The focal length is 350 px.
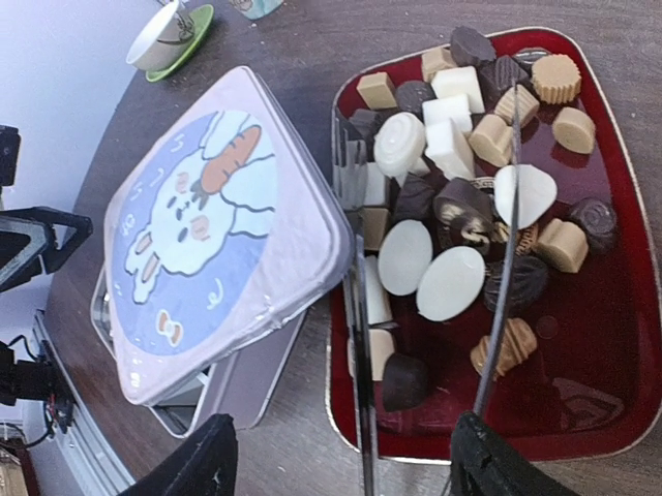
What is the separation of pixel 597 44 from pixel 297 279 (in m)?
0.242

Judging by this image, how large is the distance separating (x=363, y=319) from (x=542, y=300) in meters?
0.090

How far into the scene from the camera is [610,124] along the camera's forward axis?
136mm

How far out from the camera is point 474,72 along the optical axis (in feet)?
0.573

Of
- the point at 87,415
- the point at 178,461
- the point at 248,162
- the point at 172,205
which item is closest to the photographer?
the point at 178,461

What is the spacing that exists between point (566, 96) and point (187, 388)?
0.894 feet

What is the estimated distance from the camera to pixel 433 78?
0.198 meters

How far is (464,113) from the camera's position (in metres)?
0.178

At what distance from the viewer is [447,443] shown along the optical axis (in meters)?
0.149

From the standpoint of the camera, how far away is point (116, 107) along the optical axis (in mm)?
547

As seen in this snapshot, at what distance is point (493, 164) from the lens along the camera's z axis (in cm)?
17.9

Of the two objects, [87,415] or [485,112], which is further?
[87,415]

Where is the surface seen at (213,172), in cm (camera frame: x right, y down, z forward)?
(-7.1, -4.3, 19.1)

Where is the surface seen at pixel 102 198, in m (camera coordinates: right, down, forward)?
(-0.351, -0.071, 0.446)

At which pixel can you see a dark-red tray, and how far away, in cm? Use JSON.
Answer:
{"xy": [621, 341], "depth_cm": 12.5}

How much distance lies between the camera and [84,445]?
1.064 feet

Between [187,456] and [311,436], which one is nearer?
[187,456]

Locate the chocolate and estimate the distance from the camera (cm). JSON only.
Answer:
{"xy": [455, 186], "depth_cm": 15.9}

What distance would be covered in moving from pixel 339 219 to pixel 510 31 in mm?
167
